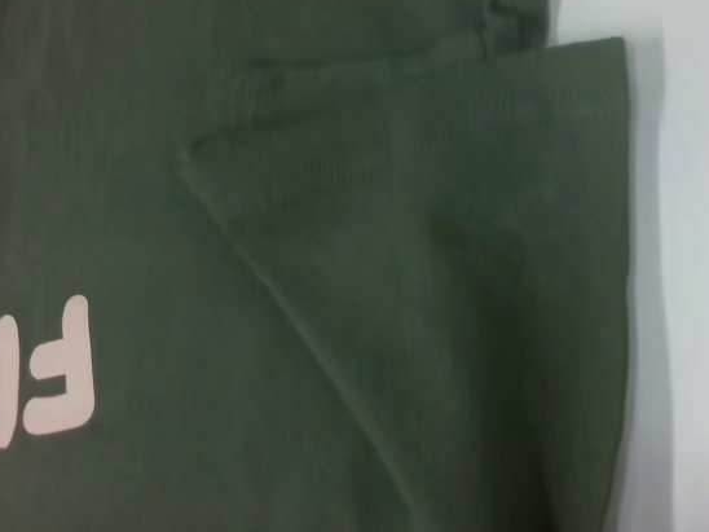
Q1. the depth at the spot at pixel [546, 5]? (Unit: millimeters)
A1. 211

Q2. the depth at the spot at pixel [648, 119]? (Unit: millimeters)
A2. 195

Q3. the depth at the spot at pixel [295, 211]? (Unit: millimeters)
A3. 233

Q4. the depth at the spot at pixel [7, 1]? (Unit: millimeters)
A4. 332

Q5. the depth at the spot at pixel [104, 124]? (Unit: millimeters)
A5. 290

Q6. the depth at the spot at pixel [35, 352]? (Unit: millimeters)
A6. 291

